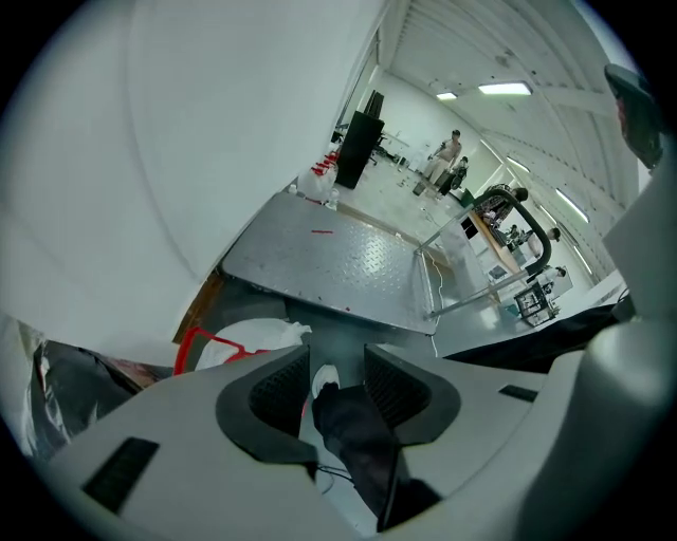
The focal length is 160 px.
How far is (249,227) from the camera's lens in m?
0.711

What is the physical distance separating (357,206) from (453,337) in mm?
1821

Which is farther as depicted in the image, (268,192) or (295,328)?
(268,192)

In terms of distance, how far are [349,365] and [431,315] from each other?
485mm

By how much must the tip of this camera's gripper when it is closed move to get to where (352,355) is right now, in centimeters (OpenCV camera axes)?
(7.2, 37.1, 61.7)

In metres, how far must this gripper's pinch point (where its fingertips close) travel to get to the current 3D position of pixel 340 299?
0.573

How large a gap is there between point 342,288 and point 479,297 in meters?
0.601

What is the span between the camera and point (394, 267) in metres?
0.888

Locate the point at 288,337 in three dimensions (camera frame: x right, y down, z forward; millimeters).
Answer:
(-105, 149, 326)

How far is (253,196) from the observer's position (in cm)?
70.2

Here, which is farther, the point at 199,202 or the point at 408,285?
the point at 408,285

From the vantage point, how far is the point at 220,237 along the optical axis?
1.886 ft

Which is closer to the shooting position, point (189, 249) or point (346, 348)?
point (189, 249)

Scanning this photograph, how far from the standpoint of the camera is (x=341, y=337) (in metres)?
0.759

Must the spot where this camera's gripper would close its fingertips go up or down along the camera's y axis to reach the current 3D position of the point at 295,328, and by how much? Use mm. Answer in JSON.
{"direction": "down", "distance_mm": 81}

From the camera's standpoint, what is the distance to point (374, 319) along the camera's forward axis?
0.681 meters

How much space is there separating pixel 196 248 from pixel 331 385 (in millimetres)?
747

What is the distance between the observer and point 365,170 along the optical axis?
3.089 m

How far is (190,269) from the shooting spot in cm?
45.4

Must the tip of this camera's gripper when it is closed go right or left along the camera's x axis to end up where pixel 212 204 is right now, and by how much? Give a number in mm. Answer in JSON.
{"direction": "left", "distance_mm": 438}

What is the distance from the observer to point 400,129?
12.868 ft

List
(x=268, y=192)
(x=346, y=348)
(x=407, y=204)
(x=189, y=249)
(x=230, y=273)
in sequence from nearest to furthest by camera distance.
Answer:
(x=189, y=249) < (x=230, y=273) < (x=346, y=348) < (x=268, y=192) < (x=407, y=204)

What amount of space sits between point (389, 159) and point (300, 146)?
17.110 feet

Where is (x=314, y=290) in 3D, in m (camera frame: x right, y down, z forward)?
(-0.091, 0.087, 0.661)

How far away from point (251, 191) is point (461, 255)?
1.063 metres

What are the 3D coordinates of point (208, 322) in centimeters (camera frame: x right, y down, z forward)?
(-56.7, 23.8, 58.2)

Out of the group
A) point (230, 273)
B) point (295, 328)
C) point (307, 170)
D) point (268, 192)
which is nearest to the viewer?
point (295, 328)
